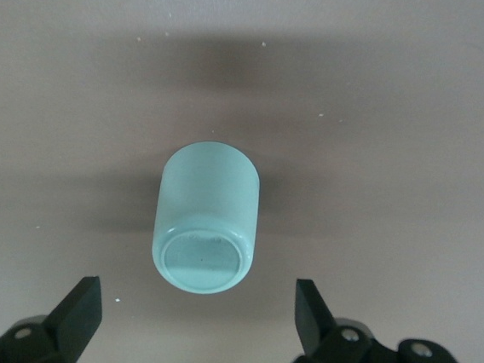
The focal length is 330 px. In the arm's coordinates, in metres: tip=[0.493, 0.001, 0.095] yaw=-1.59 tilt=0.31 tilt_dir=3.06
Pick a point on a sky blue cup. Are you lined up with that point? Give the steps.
Sky blue cup: at (209, 193)
Going straight down, the gripper lands at: (204, 260)
Offset right in the picture ≈ 0.002 m
Offset up in the picture ≈ 0.027 m
Picture right, in the arm's axes = (cos(yaw), sin(yaw)) = (cos(-1.59), sin(-1.59)) = (-0.019, -1.000)
Picture up, in the arm's axes = (-sin(yaw), cos(yaw)) = (1.000, -0.019)
Move = offset right · picture right + offset up · picture up = 0.002 · (-0.019, -1.000) + 0.027 · (1.000, -0.019) = (0.027, -0.003) m
Target = tip + move = (0.493, 0.001) + (0.027, -0.003) = (0.520, -0.002) m
Distance to move = √(0.027² + (-0.003)²) = 0.027 m
Lined up (within 0.02 m)? 0.027 ≥ 0.02, so no
